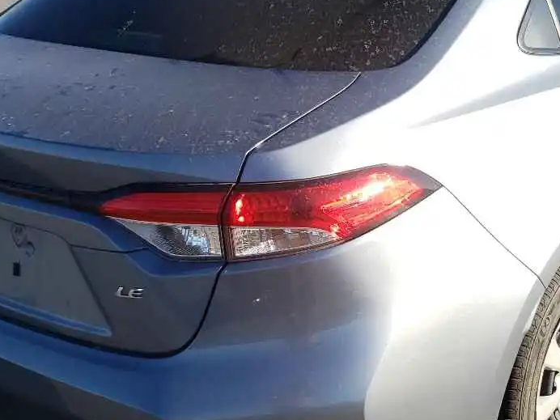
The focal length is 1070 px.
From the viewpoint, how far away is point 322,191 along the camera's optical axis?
2.20 metres

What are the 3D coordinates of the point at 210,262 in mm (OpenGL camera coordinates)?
(-144, -109, -2207)

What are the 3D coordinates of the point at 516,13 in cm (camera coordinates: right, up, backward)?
(61, 51, -276)

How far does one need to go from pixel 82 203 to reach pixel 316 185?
507mm

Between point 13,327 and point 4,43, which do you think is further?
point 4,43

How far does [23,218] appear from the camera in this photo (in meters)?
2.40

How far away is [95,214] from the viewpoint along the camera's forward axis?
2.28 meters

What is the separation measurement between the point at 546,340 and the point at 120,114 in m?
1.20

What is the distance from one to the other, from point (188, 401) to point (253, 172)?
0.50 metres

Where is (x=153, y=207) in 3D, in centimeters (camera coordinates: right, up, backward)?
(-26, 0, -220)

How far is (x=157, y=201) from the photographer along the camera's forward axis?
2.20 m

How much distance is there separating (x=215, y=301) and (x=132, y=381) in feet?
0.87

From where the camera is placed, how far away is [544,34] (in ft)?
9.28

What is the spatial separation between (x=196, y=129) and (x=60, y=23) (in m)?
0.99

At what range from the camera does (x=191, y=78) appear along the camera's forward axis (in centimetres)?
256

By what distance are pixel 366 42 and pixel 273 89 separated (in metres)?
0.30

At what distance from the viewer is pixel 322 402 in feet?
7.25

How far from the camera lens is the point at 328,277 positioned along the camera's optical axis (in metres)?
2.20

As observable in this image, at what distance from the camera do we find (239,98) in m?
2.42

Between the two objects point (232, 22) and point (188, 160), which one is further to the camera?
point (232, 22)
